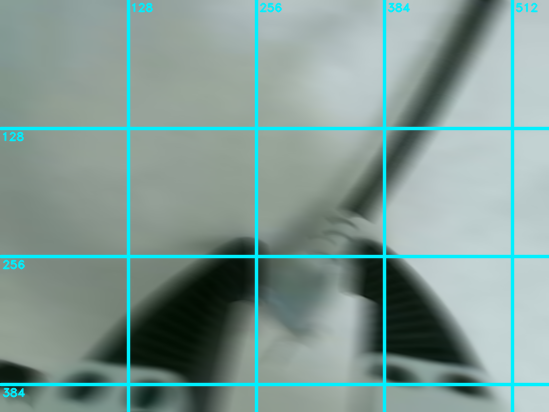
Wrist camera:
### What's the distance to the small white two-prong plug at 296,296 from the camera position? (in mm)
About 126 mm.

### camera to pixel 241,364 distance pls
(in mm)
I'd say 153 mm.

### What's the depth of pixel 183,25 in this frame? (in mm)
Approximately 101 mm.

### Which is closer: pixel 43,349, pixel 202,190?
Pixel 202,190 is the nearer one.

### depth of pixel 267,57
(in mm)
Its depth is about 106 mm.

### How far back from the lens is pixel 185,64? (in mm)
It's 106 mm away.

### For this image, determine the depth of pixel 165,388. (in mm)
Estimated at 73 mm.

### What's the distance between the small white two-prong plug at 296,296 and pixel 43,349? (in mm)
That's roughly 105 mm.

